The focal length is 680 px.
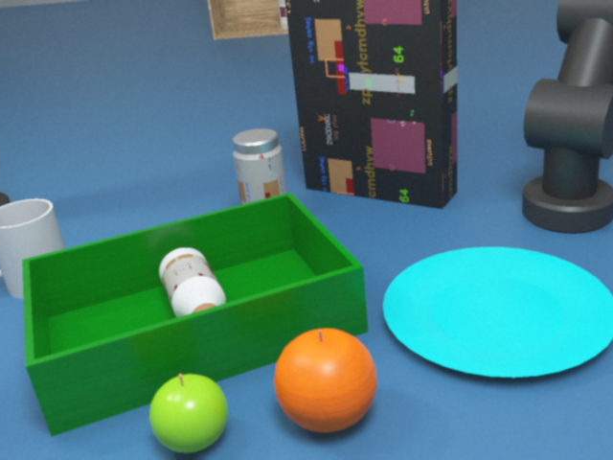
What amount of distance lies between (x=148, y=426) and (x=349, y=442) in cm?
17.3

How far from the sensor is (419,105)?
2.766 ft

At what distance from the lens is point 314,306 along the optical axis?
63.5 cm

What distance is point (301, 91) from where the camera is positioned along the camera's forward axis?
92.4cm

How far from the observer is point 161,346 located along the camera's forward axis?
0.59 metres

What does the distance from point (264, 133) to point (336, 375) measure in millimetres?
412

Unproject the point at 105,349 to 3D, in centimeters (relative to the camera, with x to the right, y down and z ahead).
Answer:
(-16.7, 9.9, 57.4)

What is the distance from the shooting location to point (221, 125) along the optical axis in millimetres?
1304

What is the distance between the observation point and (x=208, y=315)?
0.60 metres

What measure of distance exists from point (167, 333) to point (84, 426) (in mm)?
108

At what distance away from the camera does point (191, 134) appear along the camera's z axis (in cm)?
127.1

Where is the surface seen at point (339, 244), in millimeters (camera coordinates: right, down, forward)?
(33, 15, 680)

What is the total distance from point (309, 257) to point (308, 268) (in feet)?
0.06

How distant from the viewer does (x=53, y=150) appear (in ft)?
4.15

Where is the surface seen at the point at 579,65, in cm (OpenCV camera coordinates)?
(31.1, -18.7, 76.5)

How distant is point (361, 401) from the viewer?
526 mm

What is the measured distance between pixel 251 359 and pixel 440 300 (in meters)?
0.21

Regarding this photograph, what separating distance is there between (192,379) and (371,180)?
1.512 ft
